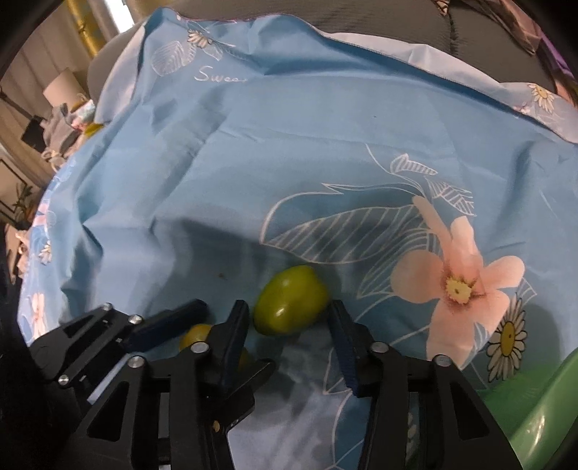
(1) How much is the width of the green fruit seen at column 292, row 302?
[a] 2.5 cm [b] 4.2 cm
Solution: [b]
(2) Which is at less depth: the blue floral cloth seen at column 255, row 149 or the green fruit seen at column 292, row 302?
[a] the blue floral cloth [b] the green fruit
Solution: [b]
